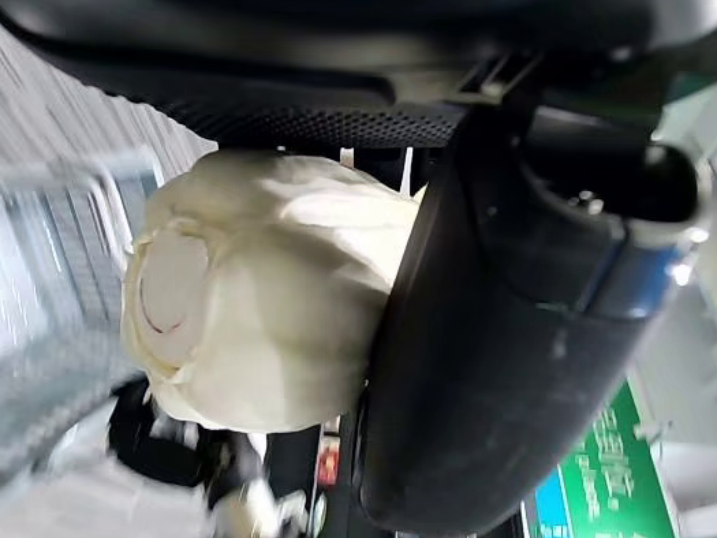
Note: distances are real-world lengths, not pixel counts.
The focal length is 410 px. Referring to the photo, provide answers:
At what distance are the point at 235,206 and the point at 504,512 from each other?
77mm

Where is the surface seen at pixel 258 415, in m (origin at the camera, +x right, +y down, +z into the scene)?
(-0.019, 0.029, 0.081)

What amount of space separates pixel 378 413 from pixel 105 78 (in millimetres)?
70

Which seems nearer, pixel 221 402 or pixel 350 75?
pixel 350 75

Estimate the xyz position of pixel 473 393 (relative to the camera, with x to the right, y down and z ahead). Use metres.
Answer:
(0.018, 0.019, 0.065)

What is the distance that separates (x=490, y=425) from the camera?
0.067m

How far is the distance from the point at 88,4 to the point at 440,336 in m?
0.063

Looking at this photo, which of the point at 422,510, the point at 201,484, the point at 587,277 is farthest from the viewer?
the point at 201,484

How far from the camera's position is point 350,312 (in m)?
0.079

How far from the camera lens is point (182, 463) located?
349 millimetres

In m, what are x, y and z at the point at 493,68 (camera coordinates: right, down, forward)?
(0.017, -0.026, 0.054)

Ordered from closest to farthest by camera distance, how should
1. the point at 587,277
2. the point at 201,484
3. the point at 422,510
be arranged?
the point at 587,277 → the point at 422,510 → the point at 201,484

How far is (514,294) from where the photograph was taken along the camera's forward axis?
0.056 m

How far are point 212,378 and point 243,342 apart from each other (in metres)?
0.011

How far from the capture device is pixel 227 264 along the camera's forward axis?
0.255 feet

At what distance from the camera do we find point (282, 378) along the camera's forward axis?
0.079m

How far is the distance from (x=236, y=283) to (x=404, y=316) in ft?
0.105

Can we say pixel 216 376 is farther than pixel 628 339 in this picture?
Yes

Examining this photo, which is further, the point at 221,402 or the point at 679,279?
the point at 221,402

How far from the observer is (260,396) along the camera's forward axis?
80mm

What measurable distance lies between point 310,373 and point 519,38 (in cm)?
6.3

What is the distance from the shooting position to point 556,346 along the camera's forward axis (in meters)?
0.058

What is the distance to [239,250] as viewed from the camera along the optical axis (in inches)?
3.09
